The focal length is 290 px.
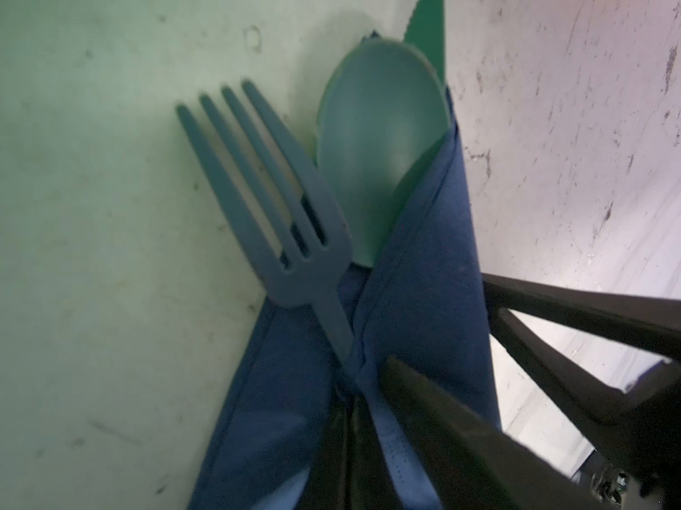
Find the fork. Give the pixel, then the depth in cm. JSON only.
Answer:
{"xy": [261, 196], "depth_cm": 6.4}

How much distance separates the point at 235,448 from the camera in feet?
0.269

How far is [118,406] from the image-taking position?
66 millimetres

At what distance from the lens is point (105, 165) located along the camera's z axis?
0.182 feet

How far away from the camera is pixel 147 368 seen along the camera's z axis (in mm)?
67

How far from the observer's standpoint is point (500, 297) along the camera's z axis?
0.105 m

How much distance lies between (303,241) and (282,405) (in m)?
0.048

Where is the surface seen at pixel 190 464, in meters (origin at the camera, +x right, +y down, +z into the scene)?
(-0.039, 0.051, 0.077)

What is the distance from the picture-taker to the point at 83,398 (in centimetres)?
6.2

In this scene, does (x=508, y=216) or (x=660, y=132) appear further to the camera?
(x=660, y=132)

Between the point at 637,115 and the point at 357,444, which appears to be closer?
the point at 357,444

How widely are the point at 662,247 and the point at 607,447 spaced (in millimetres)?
287

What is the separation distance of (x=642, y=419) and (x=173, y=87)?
0.154 m

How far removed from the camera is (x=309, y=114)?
0.238 feet

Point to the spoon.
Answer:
(378, 132)

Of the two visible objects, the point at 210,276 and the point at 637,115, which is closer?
the point at 210,276

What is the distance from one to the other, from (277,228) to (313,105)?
3.1 centimetres

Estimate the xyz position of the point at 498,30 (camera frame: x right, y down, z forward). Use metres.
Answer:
(0.056, -0.075, 0.099)

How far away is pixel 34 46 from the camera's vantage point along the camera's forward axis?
0.048 m
